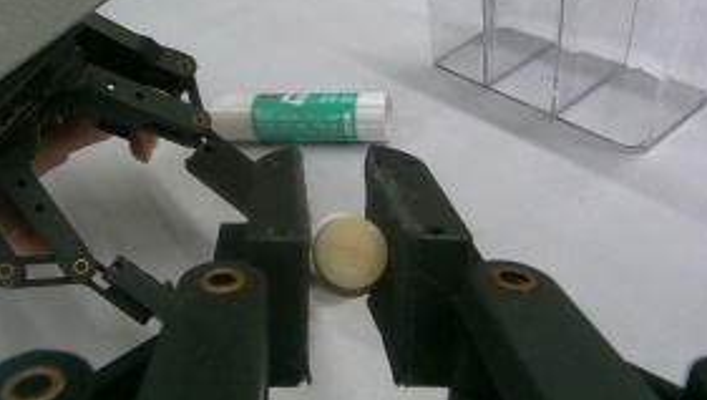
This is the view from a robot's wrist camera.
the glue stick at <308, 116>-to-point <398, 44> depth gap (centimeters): 7.8
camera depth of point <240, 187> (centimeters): 20.1
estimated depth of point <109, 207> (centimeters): 27.9
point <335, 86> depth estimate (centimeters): 33.0
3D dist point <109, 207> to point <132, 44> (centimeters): 12.0
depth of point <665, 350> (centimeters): 19.0
